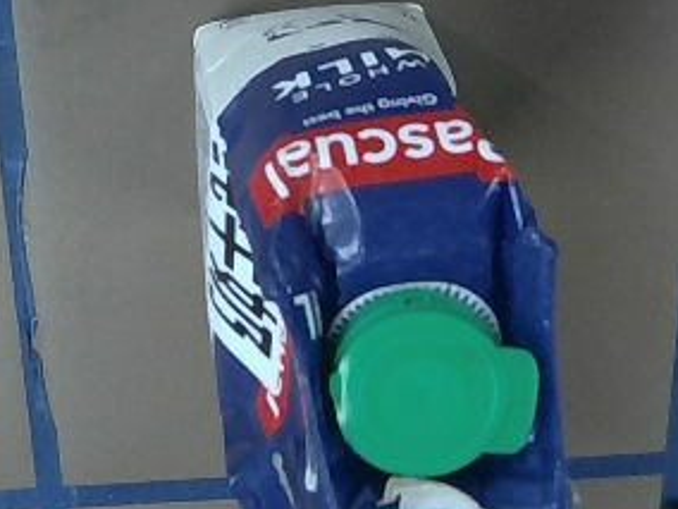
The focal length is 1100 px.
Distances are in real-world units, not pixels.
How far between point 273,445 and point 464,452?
0.053 m

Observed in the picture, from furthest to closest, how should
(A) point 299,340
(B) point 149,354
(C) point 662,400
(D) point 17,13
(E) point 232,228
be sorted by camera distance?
(C) point 662,400 → (B) point 149,354 → (D) point 17,13 → (E) point 232,228 → (A) point 299,340

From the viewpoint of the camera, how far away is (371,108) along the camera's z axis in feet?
0.701

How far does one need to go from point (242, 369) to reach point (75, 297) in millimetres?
147

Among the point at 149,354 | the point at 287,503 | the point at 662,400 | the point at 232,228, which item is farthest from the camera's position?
the point at 662,400

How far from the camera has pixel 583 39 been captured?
1.209 feet

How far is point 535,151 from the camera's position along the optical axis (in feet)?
1.260

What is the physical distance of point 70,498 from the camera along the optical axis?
1.402 ft

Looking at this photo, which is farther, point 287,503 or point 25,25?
point 25,25

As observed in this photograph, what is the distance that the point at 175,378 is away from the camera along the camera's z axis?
40.9 cm

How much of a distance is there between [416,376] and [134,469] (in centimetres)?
25.5

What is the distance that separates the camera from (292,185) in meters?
0.202

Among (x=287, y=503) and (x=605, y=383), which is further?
(x=605, y=383)

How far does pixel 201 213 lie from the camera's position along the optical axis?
382mm

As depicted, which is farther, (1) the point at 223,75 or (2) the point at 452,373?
(1) the point at 223,75

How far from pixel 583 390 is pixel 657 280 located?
0.165ft

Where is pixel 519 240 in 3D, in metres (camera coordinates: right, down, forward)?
(0.032, -0.003, 0.201)

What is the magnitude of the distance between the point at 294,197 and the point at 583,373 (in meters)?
0.249

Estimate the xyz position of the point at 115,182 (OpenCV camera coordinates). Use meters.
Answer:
(-0.076, -0.024, 0.374)

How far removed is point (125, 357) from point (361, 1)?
0.508 feet

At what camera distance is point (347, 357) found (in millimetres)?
193

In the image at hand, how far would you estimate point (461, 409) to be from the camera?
0.196 m

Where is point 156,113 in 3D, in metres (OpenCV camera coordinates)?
(-0.061, -0.047, 0.365)
